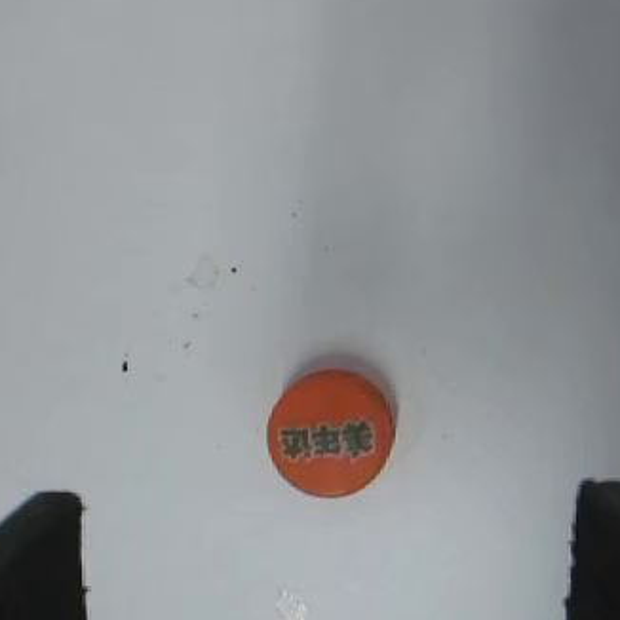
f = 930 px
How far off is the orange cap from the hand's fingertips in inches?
3.6 inches.

